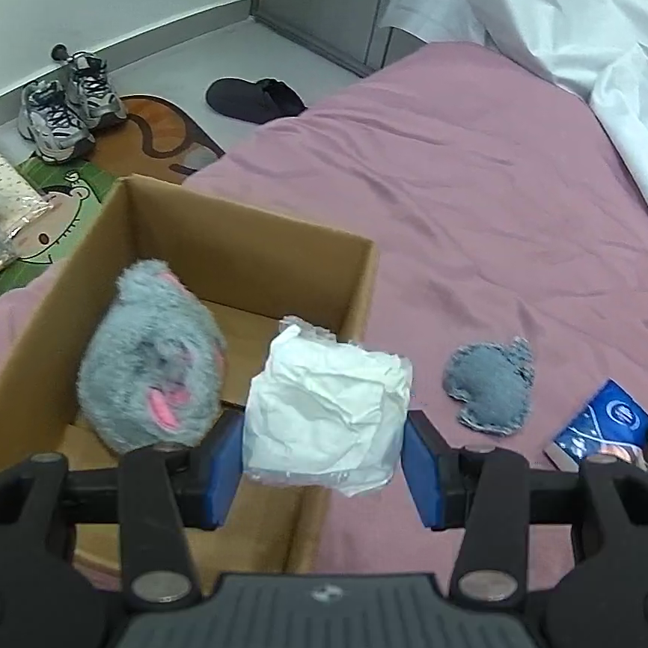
the blue packet @ column 601, row 420 distance from the white sheet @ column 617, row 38:
58 centimetres
width (the grey-blue stitched cushion):
6 centimetres
farther of the open cardboard box and the pink bed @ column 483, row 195:
The pink bed
